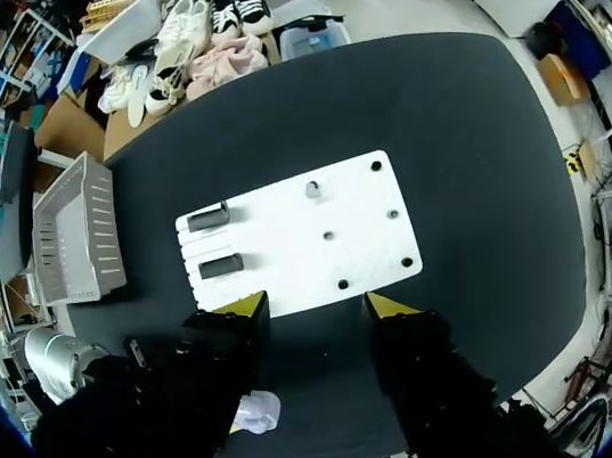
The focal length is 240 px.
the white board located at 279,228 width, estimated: 0.161 meters
